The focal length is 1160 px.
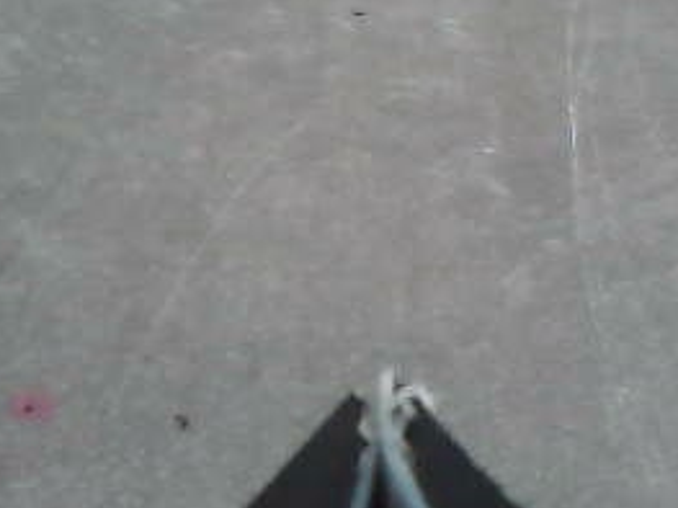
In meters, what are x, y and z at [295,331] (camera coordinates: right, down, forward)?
(-0.012, 0.021, 0.326)

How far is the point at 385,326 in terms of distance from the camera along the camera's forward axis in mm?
332

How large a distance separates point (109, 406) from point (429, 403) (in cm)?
8.1

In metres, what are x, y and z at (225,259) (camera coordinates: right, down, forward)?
(-0.034, 0.001, 0.348)

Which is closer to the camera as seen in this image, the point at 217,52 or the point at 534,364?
the point at 534,364

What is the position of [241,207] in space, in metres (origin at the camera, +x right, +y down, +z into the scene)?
(-0.031, -0.015, 0.369)

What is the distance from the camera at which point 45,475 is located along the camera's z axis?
27.6 centimetres

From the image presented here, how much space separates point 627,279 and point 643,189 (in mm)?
55

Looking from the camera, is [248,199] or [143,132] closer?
[248,199]

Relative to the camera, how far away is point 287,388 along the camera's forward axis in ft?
1.009

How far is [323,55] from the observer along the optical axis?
1.505ft

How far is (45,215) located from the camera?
0.356m

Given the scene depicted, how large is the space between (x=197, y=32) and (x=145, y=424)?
0.215 metres

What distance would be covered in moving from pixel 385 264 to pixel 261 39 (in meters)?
0.148

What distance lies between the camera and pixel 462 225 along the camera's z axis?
0.374 m

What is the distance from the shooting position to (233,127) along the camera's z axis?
1.339 feet

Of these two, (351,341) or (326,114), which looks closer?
(351,341)

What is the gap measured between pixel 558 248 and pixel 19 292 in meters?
0.164

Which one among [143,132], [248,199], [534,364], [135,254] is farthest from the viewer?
[143,132]

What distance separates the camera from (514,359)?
1.069ft

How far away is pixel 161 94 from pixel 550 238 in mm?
150

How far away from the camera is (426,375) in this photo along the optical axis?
31.7cm

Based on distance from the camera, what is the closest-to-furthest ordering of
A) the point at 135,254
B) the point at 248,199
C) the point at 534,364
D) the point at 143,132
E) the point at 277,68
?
the point at 534,364 < the point at 135,254 < the point at 248,199 < the point at 143,132 < the point at 277,68
